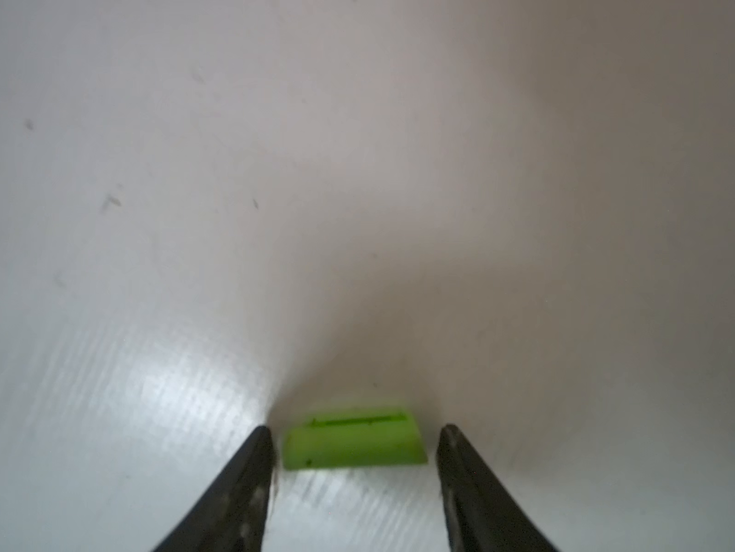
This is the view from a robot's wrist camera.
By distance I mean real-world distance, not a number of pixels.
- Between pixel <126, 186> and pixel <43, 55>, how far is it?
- ~3.8 centimeters
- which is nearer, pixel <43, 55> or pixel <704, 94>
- Looks like pixel <43, 55>.
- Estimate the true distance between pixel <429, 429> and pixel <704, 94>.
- ~13.5 centimeters
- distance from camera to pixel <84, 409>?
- Looks like 8.8 centimeters.
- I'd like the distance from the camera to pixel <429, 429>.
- Close to 10.6 centimeters.
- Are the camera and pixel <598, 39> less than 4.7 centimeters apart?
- no
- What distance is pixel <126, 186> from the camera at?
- The depth is 8.3 centimeters.
